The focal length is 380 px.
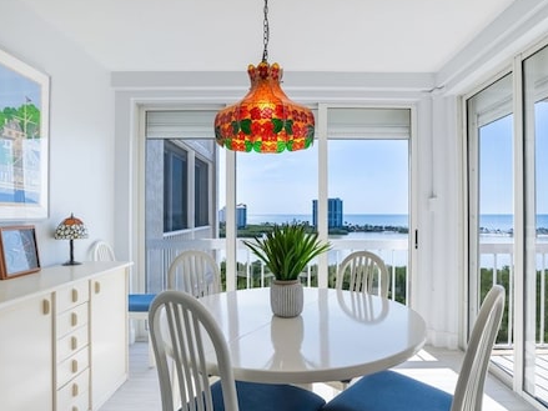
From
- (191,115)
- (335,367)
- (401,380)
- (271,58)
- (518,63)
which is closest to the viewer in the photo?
(335,367)

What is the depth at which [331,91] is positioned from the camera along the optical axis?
141 inches

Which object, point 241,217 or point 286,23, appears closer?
point 286,23

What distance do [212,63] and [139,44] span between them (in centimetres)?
61

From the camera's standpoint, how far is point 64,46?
2912mm

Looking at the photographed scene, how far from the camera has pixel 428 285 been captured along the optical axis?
138 inches

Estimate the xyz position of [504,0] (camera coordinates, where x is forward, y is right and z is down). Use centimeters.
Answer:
(229, 143, -126)

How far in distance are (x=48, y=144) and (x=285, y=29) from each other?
1.81 meters

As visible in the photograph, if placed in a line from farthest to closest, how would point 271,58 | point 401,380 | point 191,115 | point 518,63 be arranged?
point 191,115, point 271,58, point 518,63, point 401,380

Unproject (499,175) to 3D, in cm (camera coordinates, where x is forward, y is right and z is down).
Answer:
(279, 173, -23)

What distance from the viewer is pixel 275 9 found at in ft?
7.98

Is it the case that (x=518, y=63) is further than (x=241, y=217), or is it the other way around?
(x=241, y=217)

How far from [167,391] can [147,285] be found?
8.82ft

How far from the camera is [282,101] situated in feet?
5.53

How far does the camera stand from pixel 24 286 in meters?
1.96

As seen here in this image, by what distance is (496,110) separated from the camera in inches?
112

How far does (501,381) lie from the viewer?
2.65 metres

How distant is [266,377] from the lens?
1.13m

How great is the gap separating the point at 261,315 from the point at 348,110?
8.60ft

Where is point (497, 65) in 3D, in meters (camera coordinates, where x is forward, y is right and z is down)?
(2.69, 1.64, -1.02)

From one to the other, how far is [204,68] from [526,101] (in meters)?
2.59

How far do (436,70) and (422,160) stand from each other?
0.82 metres
